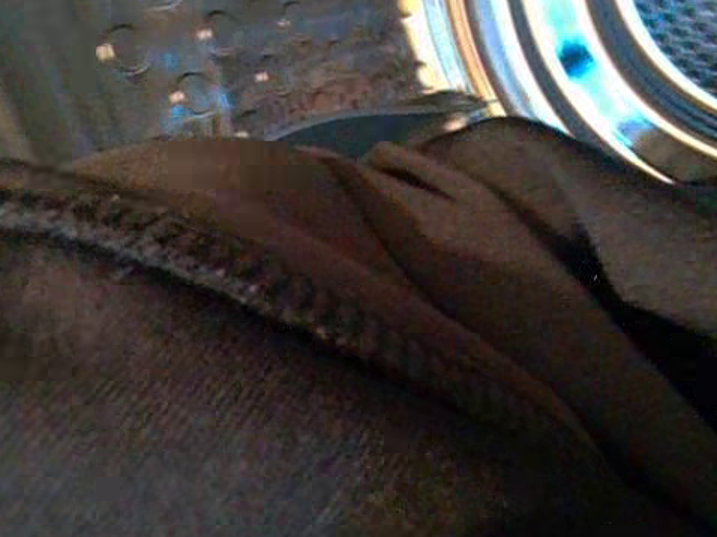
Q1. What distance is the dark brown garment near (332, 353) from the camera at (millimetres)? Just the number.
A1. 65

Q2. which of pixel (647, 132) and pixel (546, 536) does the camera see from farther away
A2. pixel (647, 132)

Q3. Next: depth of pixel (473, 63) minus depth of pixel (41, 512). Give it in millimetres. Just the number.
A3. 446

Q4. Please report the distance between the lens and pixel (575, 77). Give it in millimetres. Just the number.
A4. 491

Q5. Which one is farther, camera-wise: pixel (702, 303) or pixel (177, 99)?
A5. pixel (177, 99)

Q6. How much is the distance from pixel (473, 63) to the dark brown garment near (332, 353) (millimetres)? Just the number.
A6. 487

Q7. What's the length of the vector from pixel (177, 99) to pixel (575, 77) (millimetres)? Just the number.
A7. 334

